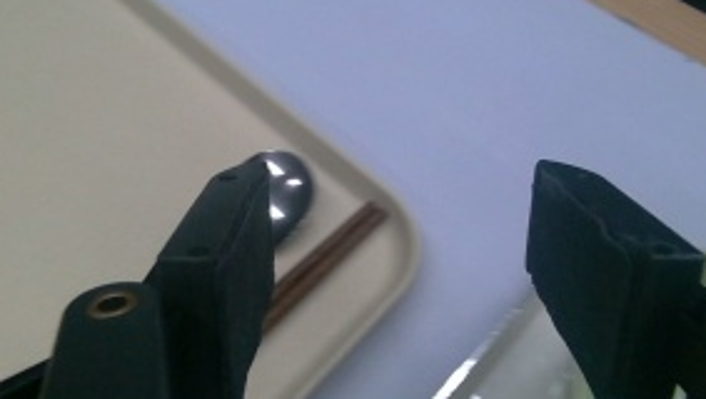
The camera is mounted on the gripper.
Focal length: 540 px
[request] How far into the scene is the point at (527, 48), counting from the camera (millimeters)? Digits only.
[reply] 312
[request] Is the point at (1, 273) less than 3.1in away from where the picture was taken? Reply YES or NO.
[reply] NO
